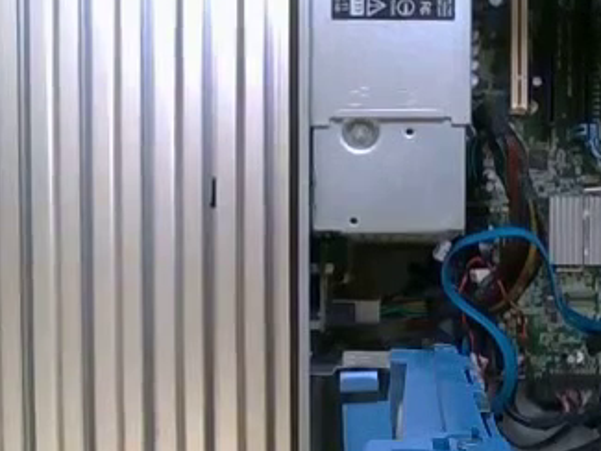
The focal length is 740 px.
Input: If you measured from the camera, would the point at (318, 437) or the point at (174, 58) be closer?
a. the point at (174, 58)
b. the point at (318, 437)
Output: b
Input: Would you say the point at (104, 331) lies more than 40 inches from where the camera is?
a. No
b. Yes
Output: a
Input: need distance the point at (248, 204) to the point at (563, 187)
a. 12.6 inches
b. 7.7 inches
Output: b
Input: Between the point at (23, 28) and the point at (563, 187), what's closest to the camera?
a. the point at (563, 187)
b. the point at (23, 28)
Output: a
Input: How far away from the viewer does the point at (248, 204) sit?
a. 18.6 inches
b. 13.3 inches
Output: a
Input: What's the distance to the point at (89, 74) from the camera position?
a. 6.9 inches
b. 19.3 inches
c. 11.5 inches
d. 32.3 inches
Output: b
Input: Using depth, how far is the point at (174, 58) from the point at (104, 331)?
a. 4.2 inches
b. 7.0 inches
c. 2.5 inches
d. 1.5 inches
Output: b
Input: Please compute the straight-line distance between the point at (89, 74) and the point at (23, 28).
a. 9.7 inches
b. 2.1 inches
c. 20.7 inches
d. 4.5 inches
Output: b
